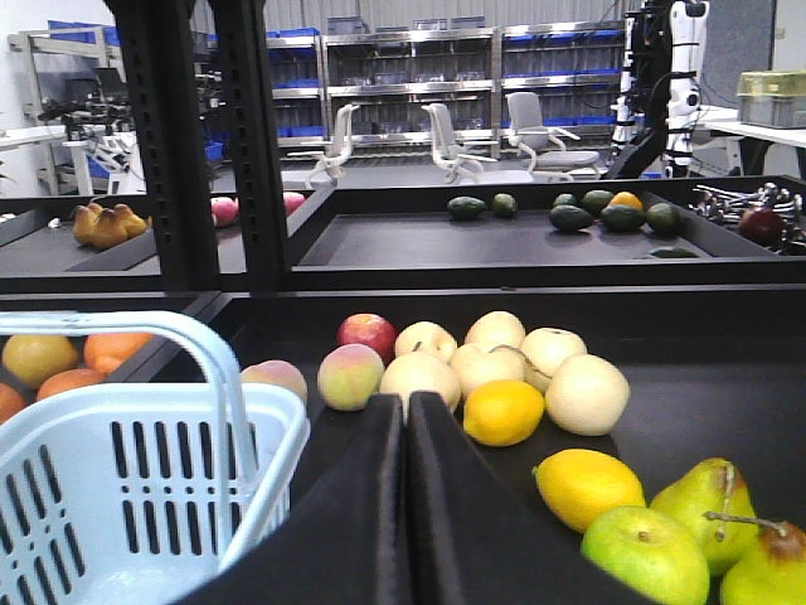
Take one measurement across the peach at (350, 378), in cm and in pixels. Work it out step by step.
Real size ~ 7.6 cm
Endpoints: (350, 343), (350, 410)
Size in the image = 410 - 343 = 67 px
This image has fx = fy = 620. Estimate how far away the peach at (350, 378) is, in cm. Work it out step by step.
Depth = focal length * real size / size in the image = 620 * 7.6 / 67 = 70.3 cm
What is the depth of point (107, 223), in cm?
141.5
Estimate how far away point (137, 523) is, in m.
0.468
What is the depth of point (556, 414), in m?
0.629
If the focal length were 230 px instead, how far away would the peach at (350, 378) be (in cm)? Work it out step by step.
Depth = focal length * real size / size in the image = 230 * 7.6 / 67 = 26.1 cm
